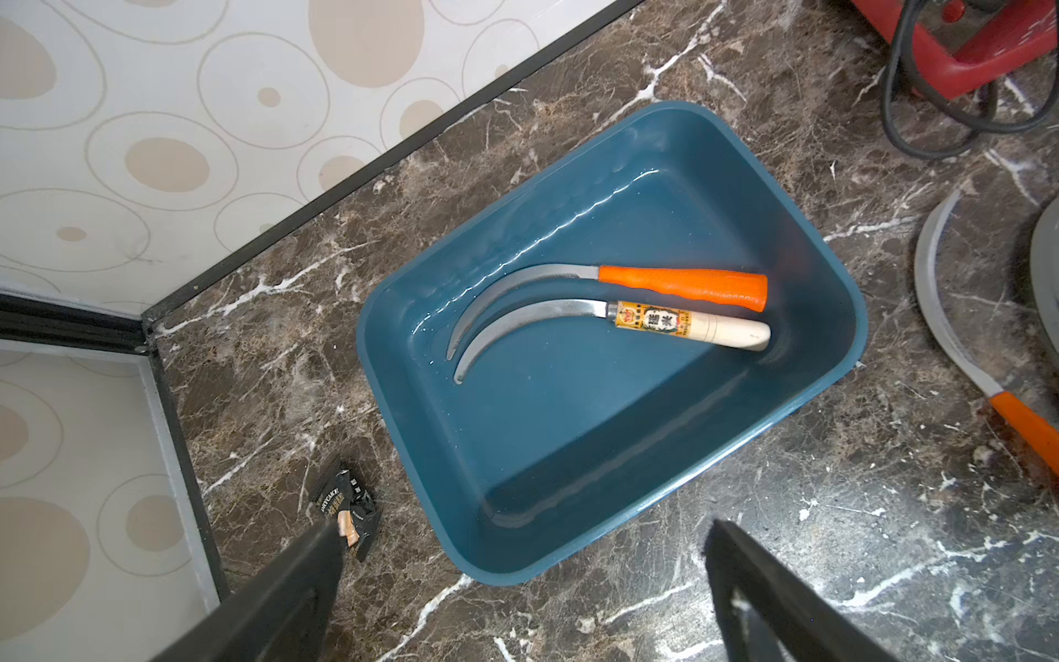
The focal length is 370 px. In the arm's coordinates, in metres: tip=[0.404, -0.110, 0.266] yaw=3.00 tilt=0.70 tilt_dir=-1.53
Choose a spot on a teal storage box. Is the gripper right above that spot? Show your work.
Teal storage box: at (572, 442)
Where the gripper would land: (566, 452)
Gap right in the picture ≈ 0.006 m
Gap up in the picture ≈ 0.008 m
Picture right, in the arm's axes = (cos(yaw), sin(yaw)) = (cos(3.00), sin(3.00)) = (-0.990, 0.141)
Picture up, in the arm's axes = (-sin(yaw), cos(yaw)) = (-0.141, -0.990)
Move = gap right × picture right + gap up × picture up = 0.006 × (-0.990, 0.141) + 0.008 × (-0.141, -0.990) = (-0.007, -0.007) m
Goal = tip + move = (0.404, -0.110) + (-0.007, -0.007) = (0.397, -0.117) m
Length of the move = √((-0.007)² + (-0.007)²) = 0.010 m
Lined up (within 0.02 m)? 0.010 < 0.02, so yes
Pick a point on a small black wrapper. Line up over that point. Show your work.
Small black wrapper: at (346, 511)
Where the gripper would land: (566, 452)
Gap right in the picture ≈ -0.200 m
Gap up in the picture ≈ -0.049 m
Picture right, in the arm's axes = (cos(yaw), sin(yaw)) = (cos(3.00), sin(3.00)) = (-0.990, 0.141)
Picture up, in the arm's axes = (-sin(yaw), cos(yaw)) = (-0.141, -0.990)
Move = gap right × picture right + gap up × picture up = -0.200 × (-0.990, 0.141) + (-0.049) × (-0.141, -0.990) = (0.205, 0.020) m
Goal = tip + move = (0.404, -0.110) + (0.205, 0.020) = (0.609, -0.090) m
Length of the move = √(0.205² + 0.020²) = 0.206 m
Lined up before moving (within 0.02 m)? 0.206 ≥ 0.02, so no
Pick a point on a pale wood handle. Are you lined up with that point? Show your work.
Pale wood handle: at (688, 326)
Where the gripper would land: (566, 452)
Gap right in the picture ≈ 0.108 m
Gap up in the picture ≈ 0.100 m
Picture right, in the arm's axes = (cos(yaw), sin(yaw)) = (cos(3.00), sin(3.00)) = (-0.990, 0.141)
Picture up, in the arm's axes = (-sin(yaw), cos(yaw)) = (-0.141, -0.990)
Move = gap right × picture right + gap up × picture up = 0.108 × (-0.990, 0.141) + 0.100 × (-0.141, -0.990) = (-0.121, -0.084) m
Goal = tip + move = (0.404, -0.110) + (-0.121, -0.084) = (0.283, -0.194) m
Length of the move = √((-0.121)² + (-0.084)²) = 0.147 m
Lined up (within 0.02 m)? 0.147 ≥ 0.02, so no
